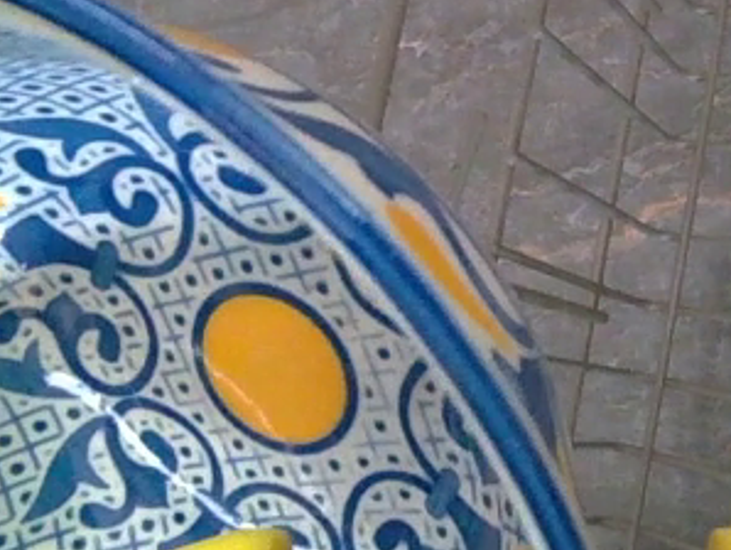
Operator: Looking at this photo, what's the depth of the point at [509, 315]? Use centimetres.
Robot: 8.0 centimetres
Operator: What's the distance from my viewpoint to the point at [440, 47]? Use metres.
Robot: 0.506 metres
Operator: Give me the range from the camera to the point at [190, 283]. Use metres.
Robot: 0.128 metres
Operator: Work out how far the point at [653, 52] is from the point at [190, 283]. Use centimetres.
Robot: 35.5 centimetres
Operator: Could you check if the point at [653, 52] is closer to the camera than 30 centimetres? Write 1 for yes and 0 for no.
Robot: 0
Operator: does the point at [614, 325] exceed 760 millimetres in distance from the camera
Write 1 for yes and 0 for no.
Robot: 0
